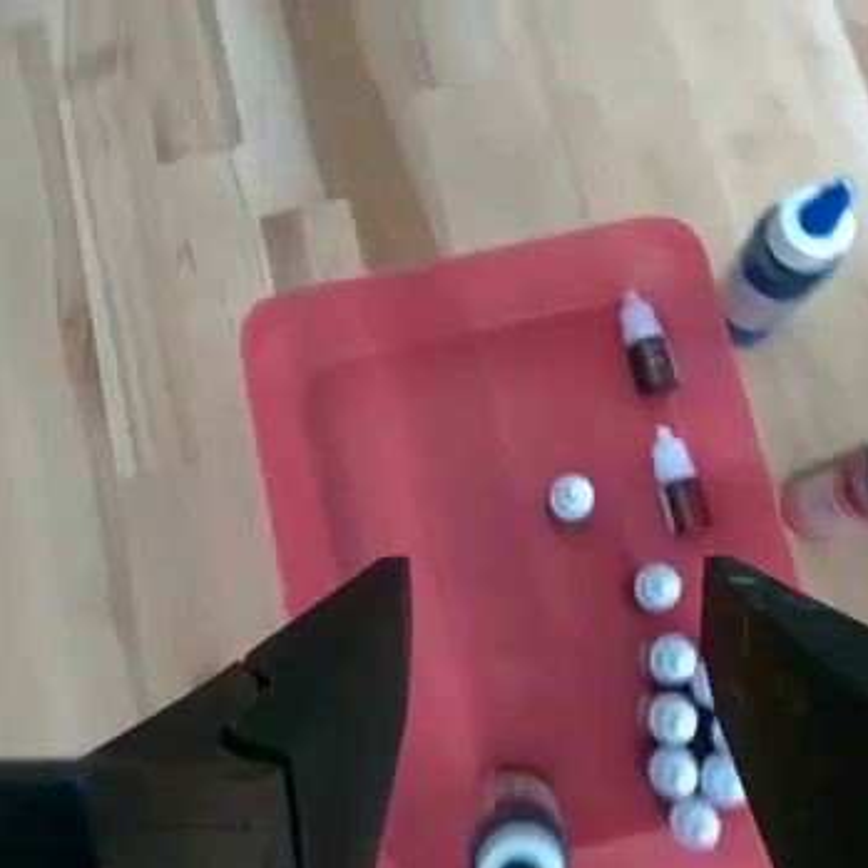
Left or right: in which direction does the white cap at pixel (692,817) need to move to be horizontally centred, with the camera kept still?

left

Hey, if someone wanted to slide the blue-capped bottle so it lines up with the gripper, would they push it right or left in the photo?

left

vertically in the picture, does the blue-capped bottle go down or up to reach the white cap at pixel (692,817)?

down

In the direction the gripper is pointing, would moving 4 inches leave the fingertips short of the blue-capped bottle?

Yes

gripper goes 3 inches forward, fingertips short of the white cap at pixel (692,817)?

Yes

